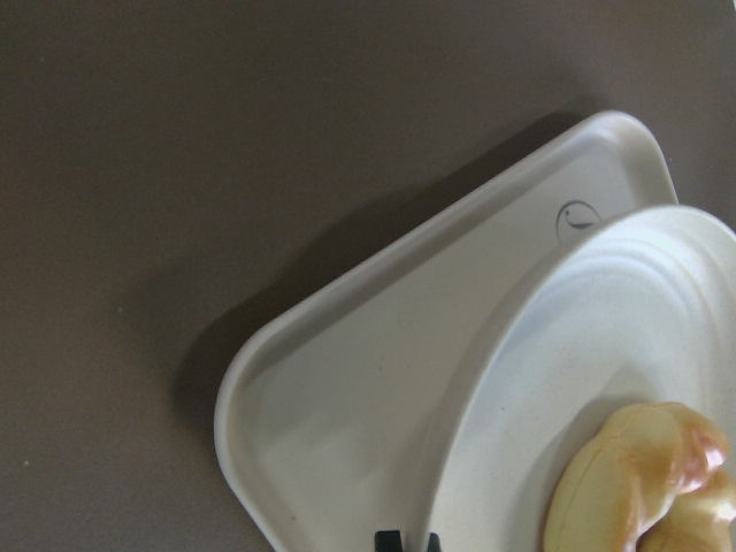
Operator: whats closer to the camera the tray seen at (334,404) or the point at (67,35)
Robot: The point at (67,35)
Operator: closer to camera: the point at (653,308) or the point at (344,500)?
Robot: The point at (344,500)
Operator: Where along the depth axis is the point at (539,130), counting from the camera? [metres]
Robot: About 0.232 m
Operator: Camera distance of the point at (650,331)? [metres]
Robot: About 0.214 m
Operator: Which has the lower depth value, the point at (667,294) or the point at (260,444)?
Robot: The point at (260,444)
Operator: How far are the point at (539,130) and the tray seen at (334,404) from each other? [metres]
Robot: About 0.146 m
